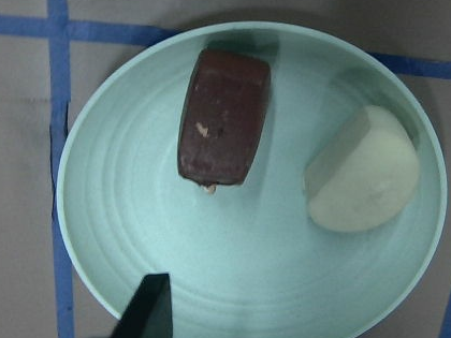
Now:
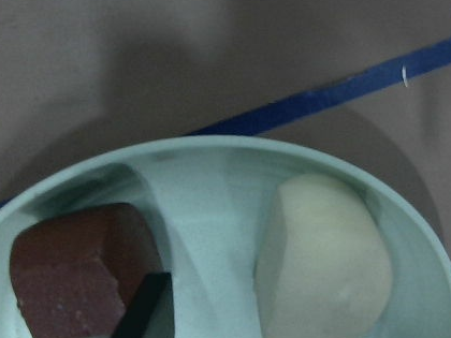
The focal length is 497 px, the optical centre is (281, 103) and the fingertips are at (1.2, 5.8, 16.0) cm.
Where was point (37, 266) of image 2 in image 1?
[218, 69]
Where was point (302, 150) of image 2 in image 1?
[398, 85]
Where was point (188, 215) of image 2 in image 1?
[288, 101]
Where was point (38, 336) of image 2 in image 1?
[191, 114]
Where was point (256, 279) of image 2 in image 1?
[308, 167]
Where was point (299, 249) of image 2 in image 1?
[373, 140]
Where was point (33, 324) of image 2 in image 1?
[193, 104]
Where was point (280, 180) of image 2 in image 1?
[362, 105]
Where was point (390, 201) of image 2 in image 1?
[431, 146]
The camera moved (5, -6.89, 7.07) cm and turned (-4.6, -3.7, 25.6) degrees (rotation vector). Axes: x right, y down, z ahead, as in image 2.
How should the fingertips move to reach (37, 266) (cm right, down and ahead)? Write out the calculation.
Same point in image 1: (218, 69)
Lens distortion: small
Without the rotation = (218, 69) rotated by (4.6, 3.7, -25.6) degrees = (232, 54)
Shift in y = 54 - 266 = -212 px
Pixels from centre = 54 - 103 = -49 px
Depth = (focal length * move down - pixels from centre * move ahead) / shift = (497 * (-6.89) - (-49) * 7.07) / (-212) = (-3424.33 - (-346.43)) / (-212) = -3077.9 / (-212) = 14.5 cm
Right of the camera = (x - centre x) * depth / focal length = (37 - 281) * 14.5 / 497 = -7.1 cm
Down from the camera = (y - centre y) * depth / focal length = (266 - 103) * 14.5 / 497 = 4.8 cm
From the fingertips = (right, down, depth) - fingertips = (-7.1, 4.8, 14.5) - (1.2, 5.8, 16.0) = (-8.3, -1.0, -1.5) cm
Between the fingers? no
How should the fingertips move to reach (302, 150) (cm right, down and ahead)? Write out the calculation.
Same point in image 1: (398, 85)
Lens distortion: small
Without the rotation = (398, 85) rotated by (4.6, 3.7, -25.6) degrees = (404, -12)
Shift in y = -12 - 150 = -162 px
Pixels from centre = -12 - 103 = -115 px
Depth = (focal length * move down - pixels from centre * move ahead) / shift = (497 * (-6.89) - (-115) * 7.07) / (-162) = (-3424.33 - (-813.05)) / (-162) = -2611.28 / (-162) = 16.1 cm
Right of the camera = (x - centre x) * depth / focal length = (302 - 281) * 16.1 / 497 = 0.7 cm
Down from the camera = (y - centre y) * depth / focal length = (150 - 103) * 16.1 / 497 = 1.5 cm
From the fingertips = (right, down, depth) - fingertips = (0.7, 1.5, 16.1) - (1.2, 5.8, 16.0) = (-0.5, -4.3, 0.1) cm
Between the fingers? no
